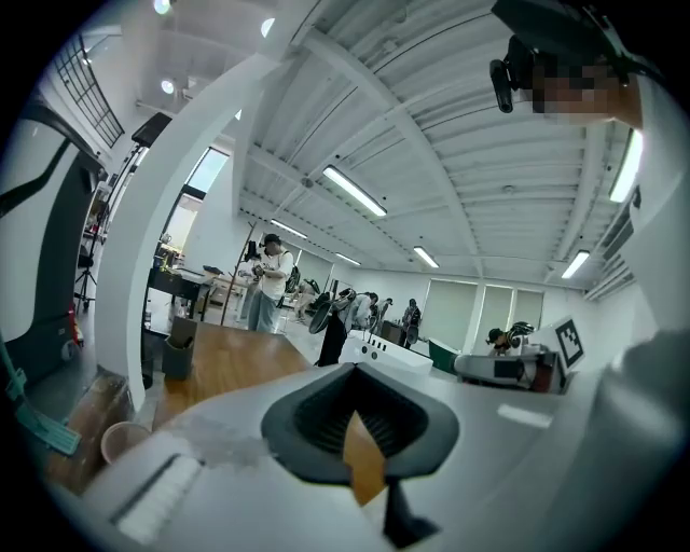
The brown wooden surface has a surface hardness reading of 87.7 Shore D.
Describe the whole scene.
A fisheye view shows a bright white workshop-like room with ceiling beams and long strip lights. Several people stand or bend over around the room, and a person wearing headgear, with their face blurred, is close by at the upper right. A wooden surface, a white curved pillar and various pieces of equipment are also visible.
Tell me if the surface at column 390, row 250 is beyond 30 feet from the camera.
No
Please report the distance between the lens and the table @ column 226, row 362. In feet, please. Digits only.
1.6
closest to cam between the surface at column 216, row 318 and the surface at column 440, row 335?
surface at column 216, row 318
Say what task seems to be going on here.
People appear to be working with equipment in a workshop-like room, but the exact task isn't clear.
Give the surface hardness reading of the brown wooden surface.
The brown wooden surface has a hardness reading of 87.7 Shore D.
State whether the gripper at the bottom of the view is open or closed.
Unclear from this view.
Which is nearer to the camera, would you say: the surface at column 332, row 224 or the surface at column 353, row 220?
surface at column 353, row 220
